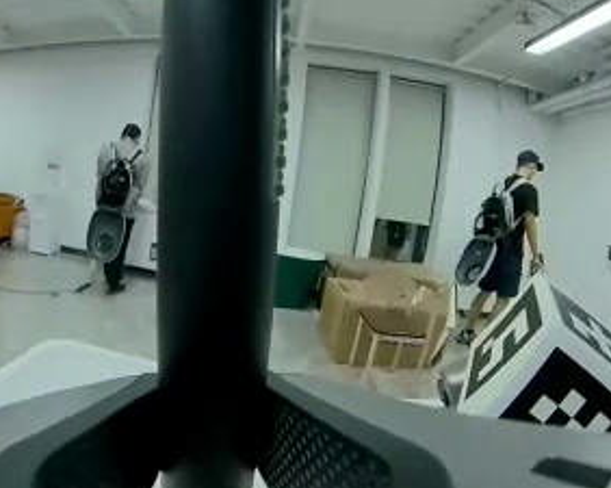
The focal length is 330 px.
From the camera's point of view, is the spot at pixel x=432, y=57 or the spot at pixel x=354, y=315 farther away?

Of the spot at pixel x=354, y=315 and the spot at pixel x=432, y=57, the one with the larger depth is the spot at pixel x=432, y=57.

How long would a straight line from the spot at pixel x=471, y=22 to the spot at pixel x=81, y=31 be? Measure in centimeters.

Straight-line distance, the spot at pixel x=471, y=22 to the spot at pixel x=81, y=31: 430 centimeters.

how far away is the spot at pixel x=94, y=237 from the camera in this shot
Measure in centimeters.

From the lens, the spot at pixel x=94, y=237 is about 235 centimeters away.

